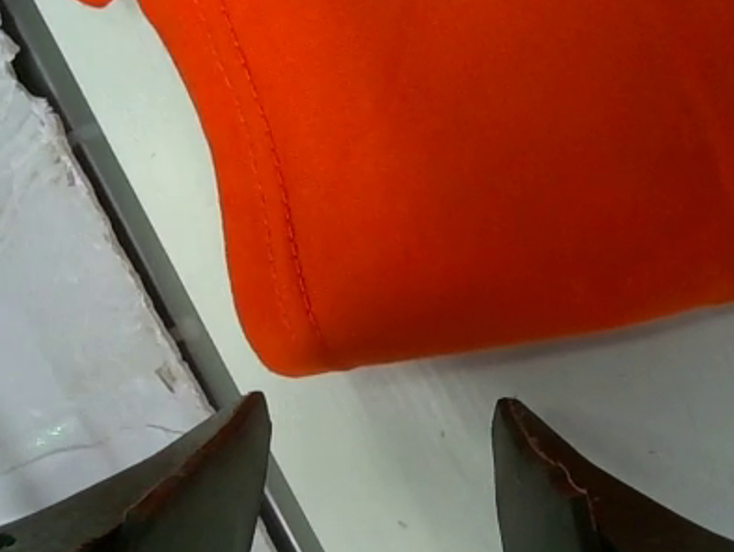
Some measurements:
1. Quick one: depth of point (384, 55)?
The camera is 13.4 cm from point (384, 55).
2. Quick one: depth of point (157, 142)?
The camera is 20.0 cm from point (157, 142).
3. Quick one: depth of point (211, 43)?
The camera is 15.9 cm from point (211, 43).
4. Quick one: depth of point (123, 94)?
The camera is 20.1 cm from point (123, 94).
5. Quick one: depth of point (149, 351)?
The camera is 23.3 cm from point (149, 351).
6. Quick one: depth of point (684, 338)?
The camera is 12.5 cm from point (684, 338).
